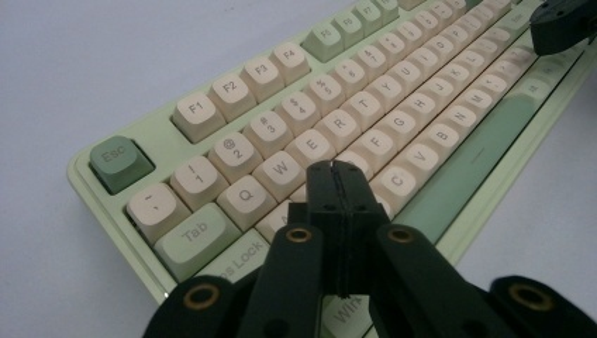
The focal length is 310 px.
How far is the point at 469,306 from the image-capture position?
4.8cm

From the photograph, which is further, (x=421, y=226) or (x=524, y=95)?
(x=524, y=95)

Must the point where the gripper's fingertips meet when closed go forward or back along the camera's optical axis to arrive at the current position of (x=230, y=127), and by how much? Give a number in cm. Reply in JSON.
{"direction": "forward", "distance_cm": 2.9}

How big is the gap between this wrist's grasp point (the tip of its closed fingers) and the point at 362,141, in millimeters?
40

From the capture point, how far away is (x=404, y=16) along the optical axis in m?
0.204

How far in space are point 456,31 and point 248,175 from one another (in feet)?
0.546

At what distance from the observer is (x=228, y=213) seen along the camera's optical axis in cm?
12.1

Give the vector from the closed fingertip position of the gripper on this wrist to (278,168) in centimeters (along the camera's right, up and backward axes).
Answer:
(-1.8, 0.8, -1.6)

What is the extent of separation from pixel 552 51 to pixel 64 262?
0.870 feet

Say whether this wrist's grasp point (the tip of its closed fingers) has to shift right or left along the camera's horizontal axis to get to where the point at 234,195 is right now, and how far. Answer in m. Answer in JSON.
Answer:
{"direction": "left", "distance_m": 0.035}

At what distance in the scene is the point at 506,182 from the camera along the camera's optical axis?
14.5 cm

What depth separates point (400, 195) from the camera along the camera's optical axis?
128 mm

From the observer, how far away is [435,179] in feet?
0.452

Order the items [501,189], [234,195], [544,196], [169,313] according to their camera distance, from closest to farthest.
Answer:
[169,313], [234,195], [501,189], [544,196]

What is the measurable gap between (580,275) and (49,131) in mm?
284

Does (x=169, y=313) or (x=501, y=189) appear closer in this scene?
(x=169, y=313)

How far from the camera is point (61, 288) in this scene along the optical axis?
127 millimetres

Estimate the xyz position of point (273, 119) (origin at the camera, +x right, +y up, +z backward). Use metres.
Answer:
(-0.011, 0.023, -0.139)

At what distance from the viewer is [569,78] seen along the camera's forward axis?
0.190 m

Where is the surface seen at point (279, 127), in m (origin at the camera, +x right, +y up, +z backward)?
(-0.009, 0.019, -0.138)

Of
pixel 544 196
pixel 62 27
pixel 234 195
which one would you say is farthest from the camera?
pixel 62 27

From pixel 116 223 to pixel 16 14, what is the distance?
0.714 ft

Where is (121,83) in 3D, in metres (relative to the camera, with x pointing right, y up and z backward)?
(-0.112, 0.054, -0.192)

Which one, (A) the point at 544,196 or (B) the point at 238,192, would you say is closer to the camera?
(B) the point at 238,192

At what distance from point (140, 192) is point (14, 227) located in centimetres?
7.8

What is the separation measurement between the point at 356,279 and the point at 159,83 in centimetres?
17.8

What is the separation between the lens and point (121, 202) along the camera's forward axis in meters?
0.119
